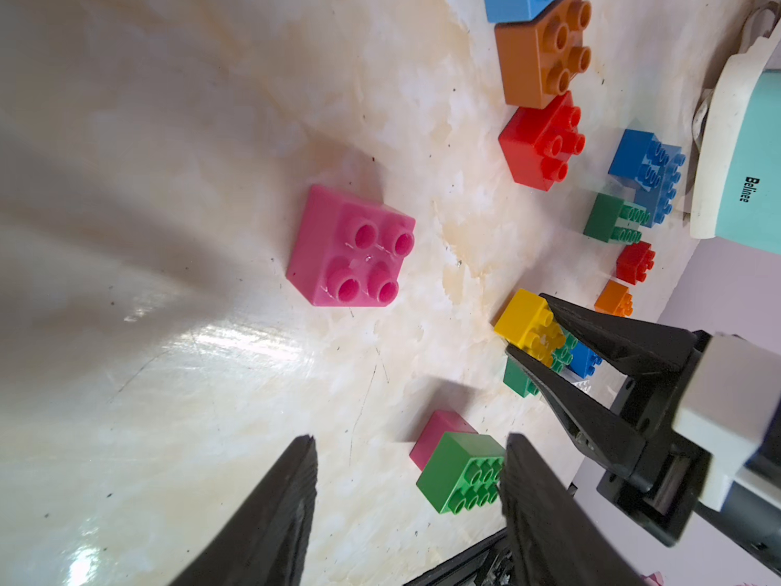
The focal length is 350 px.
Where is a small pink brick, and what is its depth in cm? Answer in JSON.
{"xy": [355, 237], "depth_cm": 9.8}
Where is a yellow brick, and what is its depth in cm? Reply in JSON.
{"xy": [526, 324], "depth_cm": 21.5}
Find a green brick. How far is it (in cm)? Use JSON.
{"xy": [617, 217], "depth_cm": 25.5}
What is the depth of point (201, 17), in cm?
7.8
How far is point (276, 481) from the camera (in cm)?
7.5
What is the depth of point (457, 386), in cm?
22.1
